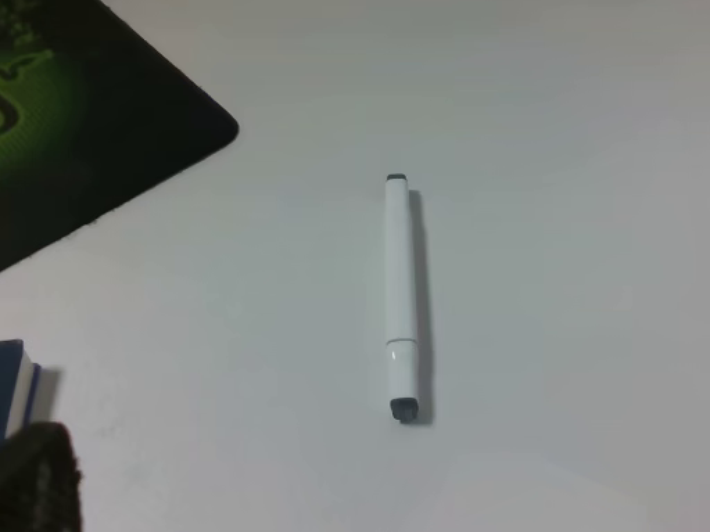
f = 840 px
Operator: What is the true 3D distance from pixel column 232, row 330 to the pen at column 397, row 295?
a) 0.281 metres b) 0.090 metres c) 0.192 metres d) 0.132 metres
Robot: b
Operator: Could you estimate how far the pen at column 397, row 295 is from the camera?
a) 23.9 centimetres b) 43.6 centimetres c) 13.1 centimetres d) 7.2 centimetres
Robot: b
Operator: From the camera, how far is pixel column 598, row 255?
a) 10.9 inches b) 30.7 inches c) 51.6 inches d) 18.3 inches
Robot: d
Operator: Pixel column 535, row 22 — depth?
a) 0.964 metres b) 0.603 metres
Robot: b
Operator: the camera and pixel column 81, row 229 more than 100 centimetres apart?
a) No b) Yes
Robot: a
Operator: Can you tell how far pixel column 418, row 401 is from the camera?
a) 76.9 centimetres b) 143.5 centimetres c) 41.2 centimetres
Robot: c
